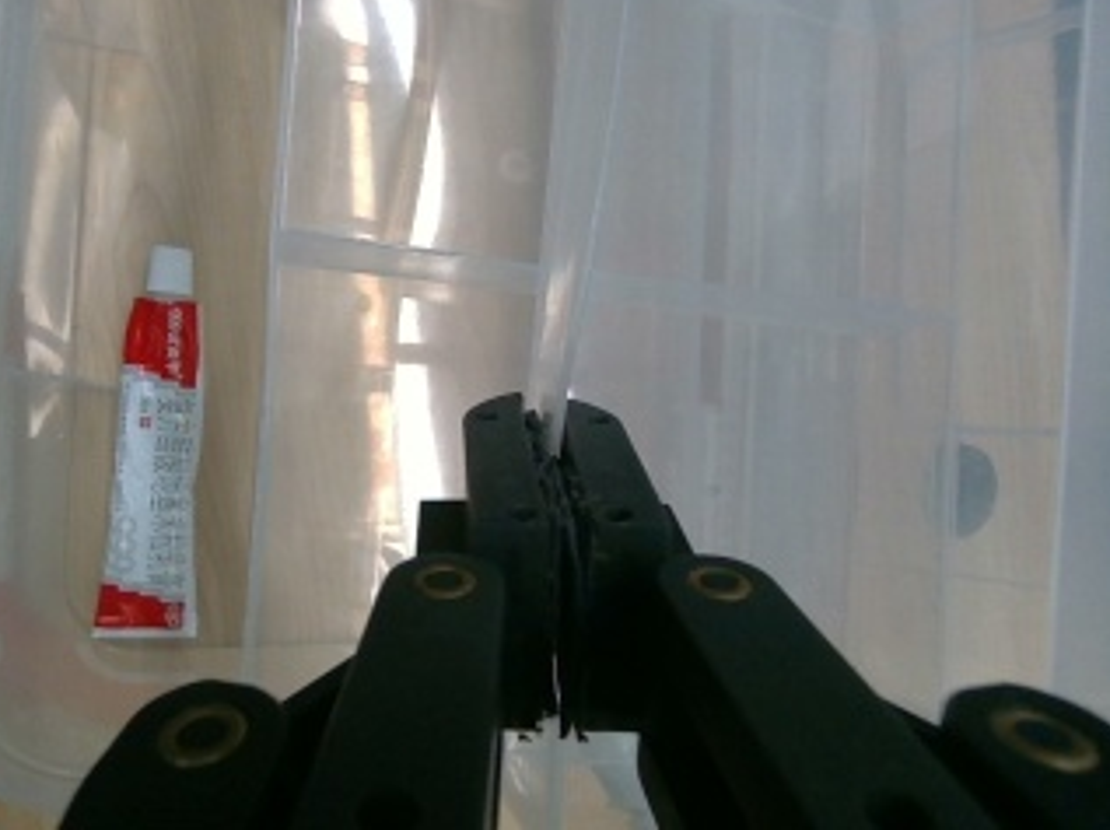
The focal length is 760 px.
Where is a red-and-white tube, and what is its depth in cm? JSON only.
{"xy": [152, 464], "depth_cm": 25.8}
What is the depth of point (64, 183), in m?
0.257
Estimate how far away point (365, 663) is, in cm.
6.2
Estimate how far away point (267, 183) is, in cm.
27.8
